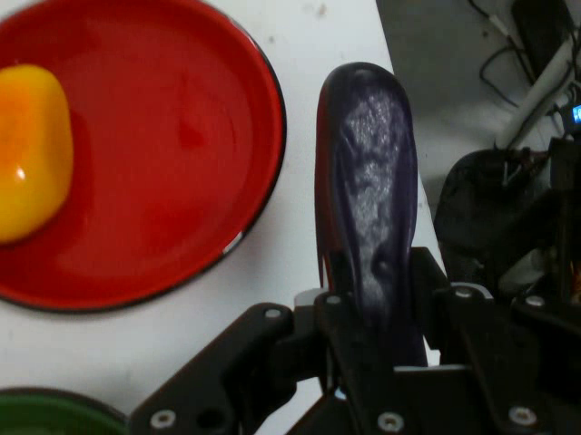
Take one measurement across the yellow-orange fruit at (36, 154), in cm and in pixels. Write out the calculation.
True size ≈ 11.2 cm
Opposite edges: (36, 66), (36, 229)
Apparent size = 229 − 66 = 163 px
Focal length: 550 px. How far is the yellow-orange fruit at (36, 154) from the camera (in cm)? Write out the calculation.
Distance from the camera = focal length × true size / apparent size = 550 × 11.2 / 163 = 37.8 cm
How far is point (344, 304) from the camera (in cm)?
14.2
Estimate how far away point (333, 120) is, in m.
0.196
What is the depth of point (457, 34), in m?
1.217
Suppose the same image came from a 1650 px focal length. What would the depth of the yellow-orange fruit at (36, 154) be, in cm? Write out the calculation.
Distance from the camera = focal length × true size / apparent size = 1650 × 11.2 / 163 = 113.4 cm
